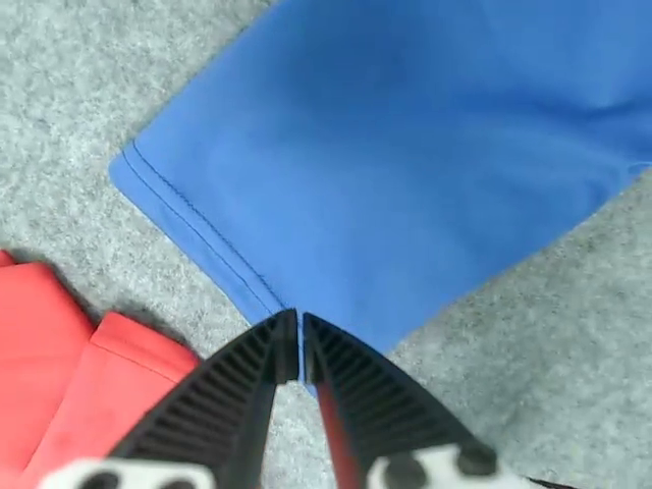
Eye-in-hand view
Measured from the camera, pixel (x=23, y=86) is 21.3 cm away.
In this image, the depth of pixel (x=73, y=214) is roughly 22.4 cm.
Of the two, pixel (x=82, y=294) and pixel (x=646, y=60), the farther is pixel (x=82, y=294).
